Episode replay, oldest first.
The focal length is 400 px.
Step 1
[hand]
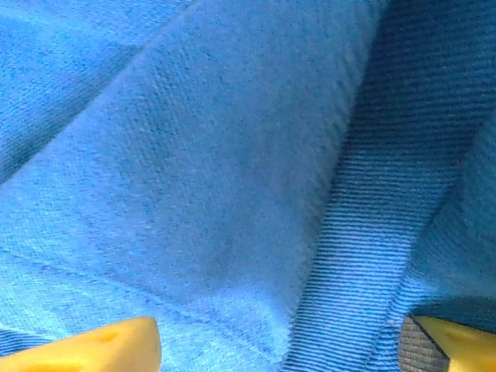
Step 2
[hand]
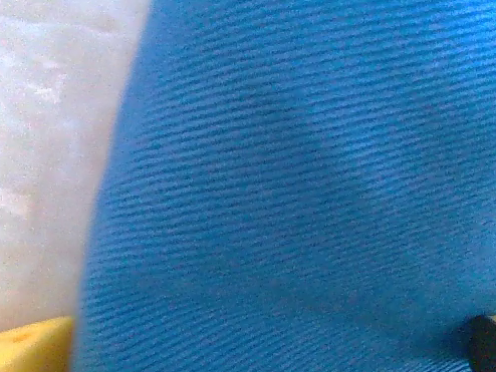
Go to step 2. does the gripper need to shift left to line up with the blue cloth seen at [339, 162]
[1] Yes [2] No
2
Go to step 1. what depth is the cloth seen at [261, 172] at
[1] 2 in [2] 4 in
2
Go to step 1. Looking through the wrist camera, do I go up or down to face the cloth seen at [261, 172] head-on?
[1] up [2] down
1
